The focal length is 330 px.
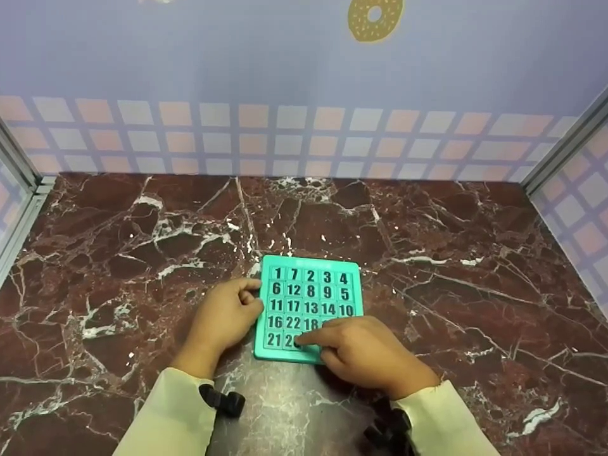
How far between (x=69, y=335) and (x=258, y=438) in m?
0.341

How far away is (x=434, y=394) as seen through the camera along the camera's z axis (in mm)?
434

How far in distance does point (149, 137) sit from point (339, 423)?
2.102ft

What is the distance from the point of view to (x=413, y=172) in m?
0.844

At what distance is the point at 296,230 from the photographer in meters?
0.701

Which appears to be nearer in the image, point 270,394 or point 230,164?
point 270,394

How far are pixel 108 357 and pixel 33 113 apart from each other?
19.52 inches

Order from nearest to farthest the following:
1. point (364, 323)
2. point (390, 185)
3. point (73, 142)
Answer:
point (364, 323)
point (73, 142)
point (390, 185)

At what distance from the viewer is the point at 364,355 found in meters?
0.463

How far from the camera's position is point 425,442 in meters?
0.417

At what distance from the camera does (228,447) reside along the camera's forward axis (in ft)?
1.472

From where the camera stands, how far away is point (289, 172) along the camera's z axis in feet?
2.621

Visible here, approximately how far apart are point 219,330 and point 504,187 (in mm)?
773

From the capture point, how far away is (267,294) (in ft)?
1.937

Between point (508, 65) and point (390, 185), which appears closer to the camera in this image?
point (508, 65)

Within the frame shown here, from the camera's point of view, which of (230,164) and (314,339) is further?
(230,164)

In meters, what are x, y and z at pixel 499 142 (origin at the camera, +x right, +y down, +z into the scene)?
(0.438, -0.192, 0.800)

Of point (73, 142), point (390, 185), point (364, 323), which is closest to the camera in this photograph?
point (364, 323)

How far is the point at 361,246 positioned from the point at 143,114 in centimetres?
51.5

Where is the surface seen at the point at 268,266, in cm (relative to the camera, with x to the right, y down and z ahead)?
(-6.8, 7.4, 62.8)

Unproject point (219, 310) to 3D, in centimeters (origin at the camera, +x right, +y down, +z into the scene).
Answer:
(-12.7, 12.3, 48.6)

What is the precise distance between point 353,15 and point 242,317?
51.5cm

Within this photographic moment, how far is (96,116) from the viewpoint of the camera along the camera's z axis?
24.73 inches
